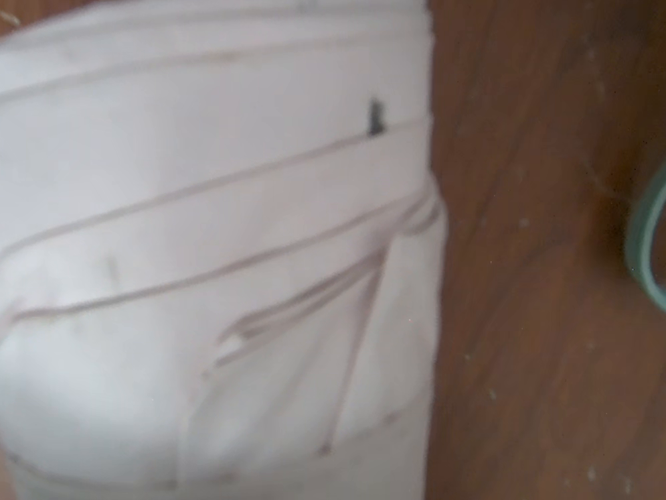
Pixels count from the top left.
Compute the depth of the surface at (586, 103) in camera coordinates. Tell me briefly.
Maybe 91 millimeters.
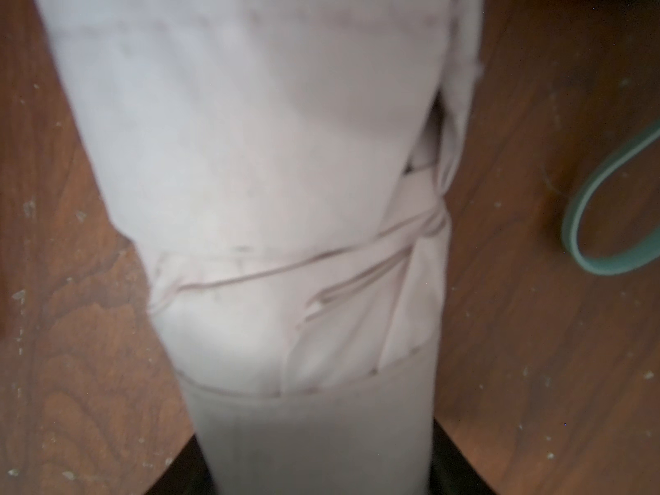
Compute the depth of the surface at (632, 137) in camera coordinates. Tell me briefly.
Maybe 75 millimeters.
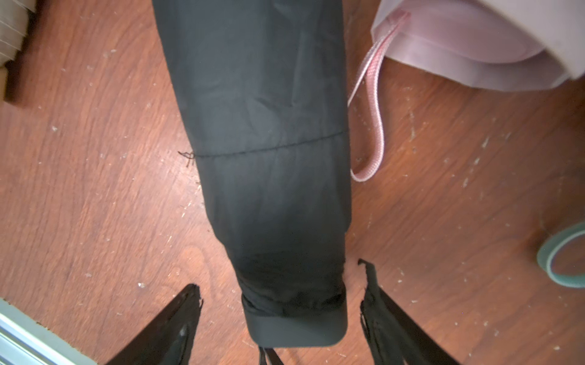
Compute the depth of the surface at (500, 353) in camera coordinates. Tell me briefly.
Maybe 119 millimeters.
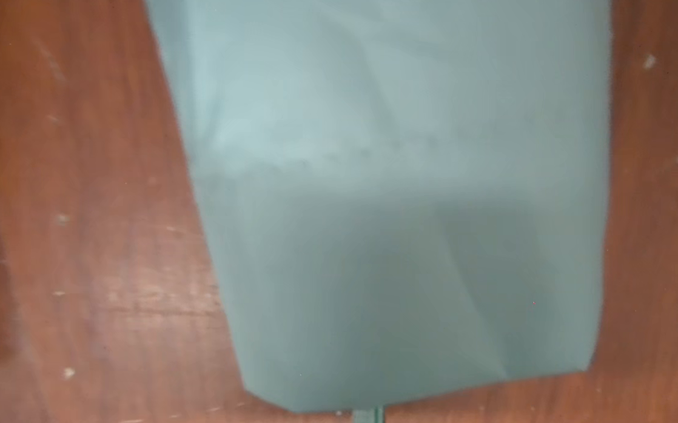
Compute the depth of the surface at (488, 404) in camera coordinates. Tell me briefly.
Maybe 106 millimeters.
